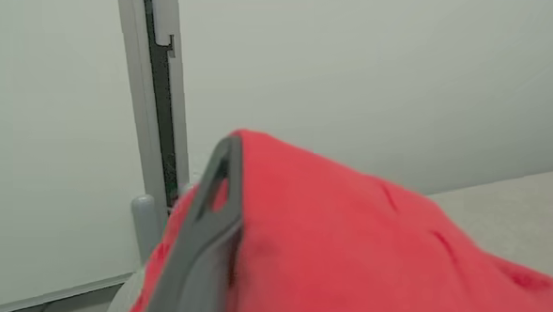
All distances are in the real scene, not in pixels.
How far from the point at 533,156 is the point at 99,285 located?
935 mm

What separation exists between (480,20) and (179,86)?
51.4cm

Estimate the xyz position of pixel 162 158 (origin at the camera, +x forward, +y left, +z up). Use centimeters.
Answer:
(72.4, 18.2, -0.4)

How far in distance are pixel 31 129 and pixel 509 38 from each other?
79.7 centimetres

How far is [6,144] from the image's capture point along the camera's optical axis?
1.984ft

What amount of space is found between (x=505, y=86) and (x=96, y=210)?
30.34 inches

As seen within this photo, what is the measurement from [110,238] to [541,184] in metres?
0.64

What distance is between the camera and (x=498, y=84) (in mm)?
871

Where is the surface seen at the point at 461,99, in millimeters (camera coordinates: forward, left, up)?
(859, -341, 106)

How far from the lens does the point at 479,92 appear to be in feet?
2.84

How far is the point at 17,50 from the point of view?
548 mm

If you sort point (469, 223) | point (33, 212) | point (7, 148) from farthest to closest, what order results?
point (33, 212)
point (7, 148)
point (469, 223)

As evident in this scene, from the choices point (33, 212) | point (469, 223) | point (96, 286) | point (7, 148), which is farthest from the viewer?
point (96, 286)

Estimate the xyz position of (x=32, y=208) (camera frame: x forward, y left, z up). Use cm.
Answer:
(67.1, 36.8, -7.9)

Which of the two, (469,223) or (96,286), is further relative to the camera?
(96,286)

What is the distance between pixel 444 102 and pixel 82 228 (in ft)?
2.19

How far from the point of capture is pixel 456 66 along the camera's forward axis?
0.81 metres

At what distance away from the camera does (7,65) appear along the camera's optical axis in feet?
1.81

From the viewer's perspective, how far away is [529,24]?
2.673 feet

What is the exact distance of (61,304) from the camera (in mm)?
846

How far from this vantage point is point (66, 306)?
843 mm

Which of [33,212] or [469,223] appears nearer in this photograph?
[469,223]

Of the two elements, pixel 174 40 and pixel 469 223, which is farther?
pixel 174 40
